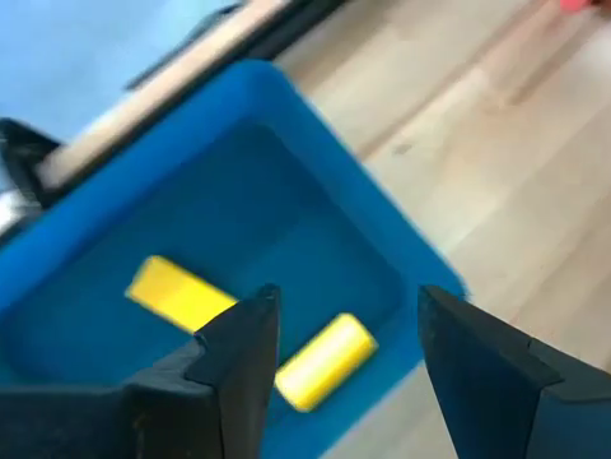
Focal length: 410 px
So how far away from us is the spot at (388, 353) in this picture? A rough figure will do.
The spot at (388, 353) sits 250 mm from the camera.
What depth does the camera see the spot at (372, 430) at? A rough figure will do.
From the lens, the spot at (372, 430) is about 277 mm away.
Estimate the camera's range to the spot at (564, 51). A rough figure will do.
Relative to the camera, the spot at (564, 51) sits at a depth of 309 mm.
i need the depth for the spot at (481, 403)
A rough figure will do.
The distance from the camera to the spot at (481, 403) comes out to 73 mm.
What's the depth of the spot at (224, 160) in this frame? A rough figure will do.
The estimated depth of the spot at (224, 160) from the camera is 284 mm.
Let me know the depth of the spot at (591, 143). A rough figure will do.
The distance between the lens and the spot at (591, 143) is 304 mm.
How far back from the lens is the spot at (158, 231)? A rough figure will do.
In this image, the depth of the spot at (158, 231) is roughly 279 mm.
